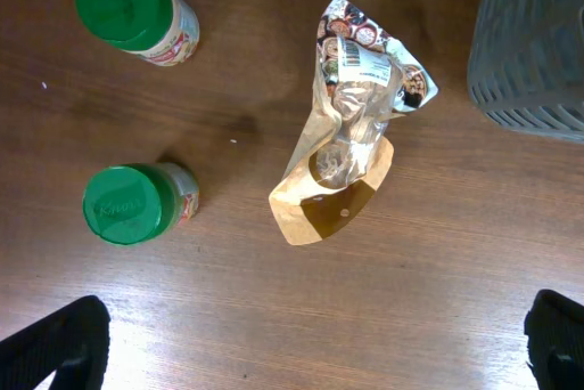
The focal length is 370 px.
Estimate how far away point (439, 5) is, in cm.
35.2
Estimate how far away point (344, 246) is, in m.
0.376
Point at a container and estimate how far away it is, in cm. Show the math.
Pixel: (133, 11)
Opposite edges: (84, 22), (197, 22)
Size in the image = 197 - 84 = 113 px
Real size: about 9.1 cm
Depth = focal length * real size / size in the image = 370 * 9.1 / 113 = 29.8 cm
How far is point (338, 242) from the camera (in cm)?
37.6
